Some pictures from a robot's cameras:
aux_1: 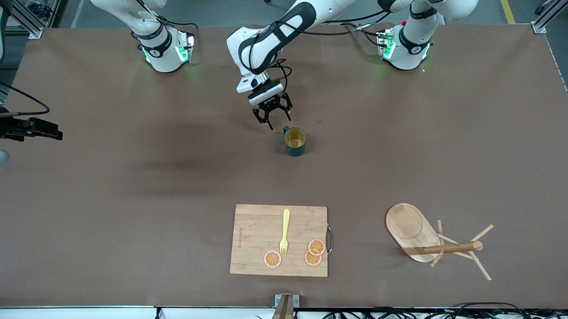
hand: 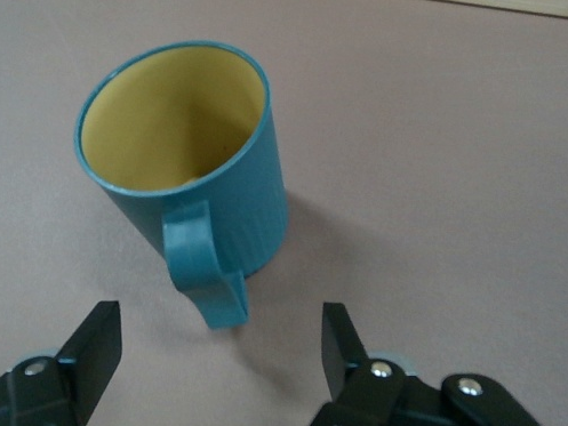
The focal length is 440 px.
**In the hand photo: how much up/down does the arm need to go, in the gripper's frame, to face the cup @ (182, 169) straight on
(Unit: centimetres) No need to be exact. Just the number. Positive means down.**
-5

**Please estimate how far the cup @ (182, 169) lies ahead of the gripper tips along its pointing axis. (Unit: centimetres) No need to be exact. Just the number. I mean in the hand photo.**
9

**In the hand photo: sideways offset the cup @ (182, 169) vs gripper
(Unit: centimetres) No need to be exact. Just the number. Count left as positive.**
+3

